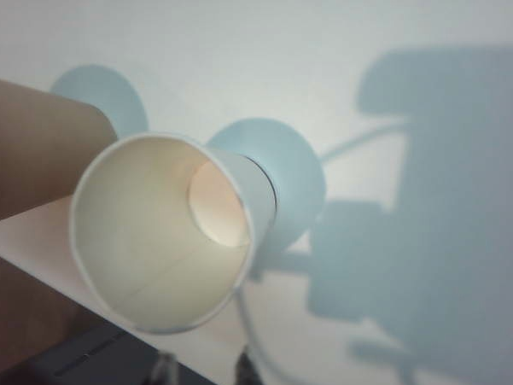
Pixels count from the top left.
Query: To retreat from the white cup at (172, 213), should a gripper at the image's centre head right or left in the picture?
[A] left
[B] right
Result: B
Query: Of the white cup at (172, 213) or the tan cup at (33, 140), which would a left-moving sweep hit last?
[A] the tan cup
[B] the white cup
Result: A
